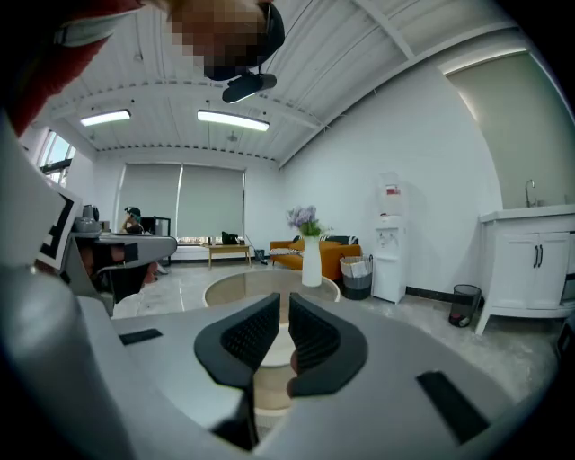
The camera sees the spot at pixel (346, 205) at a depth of 195.1 cm.
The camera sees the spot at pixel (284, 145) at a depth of 305.3 cm.
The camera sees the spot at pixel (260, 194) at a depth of 363.8 cm.
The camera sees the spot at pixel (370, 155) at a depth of 155.3 cm.
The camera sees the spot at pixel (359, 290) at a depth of 119.0 cm.
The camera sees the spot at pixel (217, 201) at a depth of 330.5 cm.
